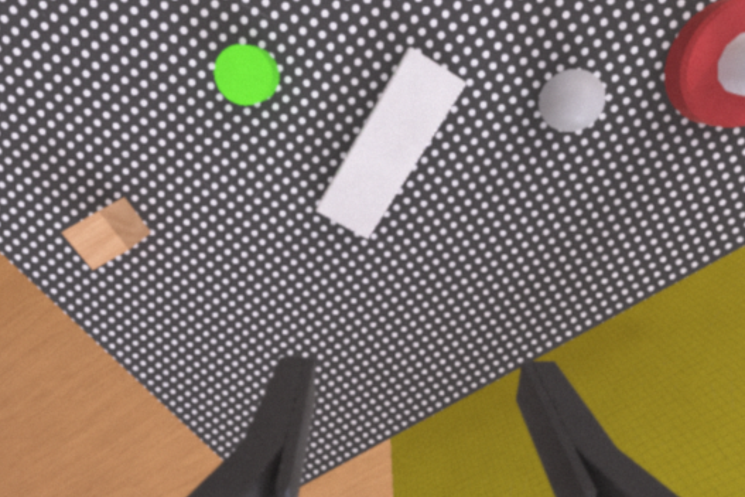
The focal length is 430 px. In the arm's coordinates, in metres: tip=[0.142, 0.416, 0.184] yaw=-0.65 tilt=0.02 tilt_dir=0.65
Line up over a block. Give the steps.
Block: pixel (390, 142)
Spot straight below the gripper: (385, 155)
Gap right in the picture ~ 0.004 m
Gap up in the picture ~ 0.010 m
Picture right, in the arm's axes = (cos(yaw), sin(yaw)) = (cos(-0.65), sin(-0.65)) = (0.796, -0.605)
Picture up, in the arm's axes = (-sin(yaw), cos(yaw)) = (0.605, 0.796)
Move = gap right * picture right + gap up * picture up = 0.004 * (0.796, -0.605) + 0.010 * (0.605, 0.796) = (0.009, 0.006) m
Goal = tip + move = (0.142, 0.416) + (0.009, 0.006) = (0.151, 0.422) m
Distance to move = sqrt(0.009**2 + 0.006**2) = 0.011 m
Lined up to begin with (within 0.02 m)? 0.011 < 0.02, so yes
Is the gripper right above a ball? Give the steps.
Ball: pixel (571, 99)
Spot straight below the gripper: (385, 155)
Gap right in the picture ~ 0.122 m
Gap up in the picture ~ 0.043 m
Picture right, in the arm's axes = (cos(yaw), sin(yaw)) = (cos(-0.65), sin(-0.65)) = (0.796, -0.605)
Picture up, in the arm's axes = (-sin(yaw), cos(yaw)) = (0.605, 0.796)
Move = gap right * picture right + gap up * picture up = 0.122 * (0.796, -0.605) + 0.043 * (0.605, 0.796) = (0.123, -0.040) m
Goal = tip + move = (0.142, 0.416) + (0.123, -0.040) = (0.265, 0.376) m
Distance to move = sqrt(0.123**2 + (-0.040)**2) = 0.129 m
Lined up (within 0.02 m)? 0.129 >= 0.02, so no
